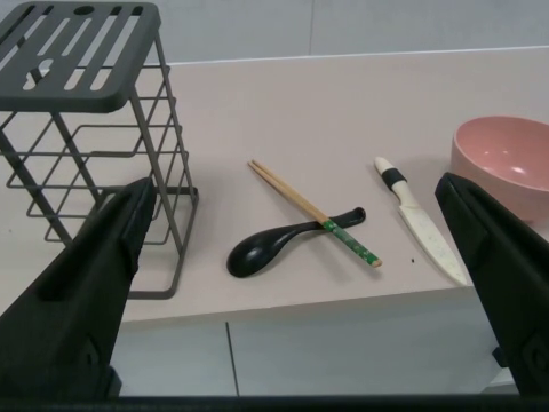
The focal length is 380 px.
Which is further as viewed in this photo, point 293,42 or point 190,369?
point 293,42

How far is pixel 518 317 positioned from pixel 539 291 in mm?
11

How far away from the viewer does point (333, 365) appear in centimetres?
44.5

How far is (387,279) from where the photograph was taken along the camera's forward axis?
0.355m

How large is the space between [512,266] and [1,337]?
0.363 ft

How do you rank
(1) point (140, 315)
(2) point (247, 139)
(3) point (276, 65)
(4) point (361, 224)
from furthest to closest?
(3) point (276, 65) > (2) point (247, 139) > (4) point (361, 224) > (1) point (140, 315)

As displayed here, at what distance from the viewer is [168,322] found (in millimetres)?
325

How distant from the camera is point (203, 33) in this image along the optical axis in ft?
2.388

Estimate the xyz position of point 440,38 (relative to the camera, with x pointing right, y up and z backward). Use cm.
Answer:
(35.2, 35.5, -79.5)

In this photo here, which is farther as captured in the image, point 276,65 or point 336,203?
point 276,65

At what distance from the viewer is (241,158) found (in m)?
0.508

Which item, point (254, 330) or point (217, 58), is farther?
point (217, 58)

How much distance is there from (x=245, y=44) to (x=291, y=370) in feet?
1.999

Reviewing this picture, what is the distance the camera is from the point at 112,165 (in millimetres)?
492

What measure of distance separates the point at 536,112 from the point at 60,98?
2.267ft

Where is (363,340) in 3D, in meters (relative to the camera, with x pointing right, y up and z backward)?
(0.097, -0.147, -0.409)

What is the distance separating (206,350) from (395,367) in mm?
246

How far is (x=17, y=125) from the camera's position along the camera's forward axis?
0.563 metres

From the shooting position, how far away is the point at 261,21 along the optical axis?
0.726 m

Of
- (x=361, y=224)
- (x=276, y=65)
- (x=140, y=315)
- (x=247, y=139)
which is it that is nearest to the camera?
(x=140, y=315)

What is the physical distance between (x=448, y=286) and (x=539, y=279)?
291 millimetres

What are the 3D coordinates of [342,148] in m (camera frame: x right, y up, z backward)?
(0.095, 0.081, -0.526)

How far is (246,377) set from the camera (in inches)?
17.35
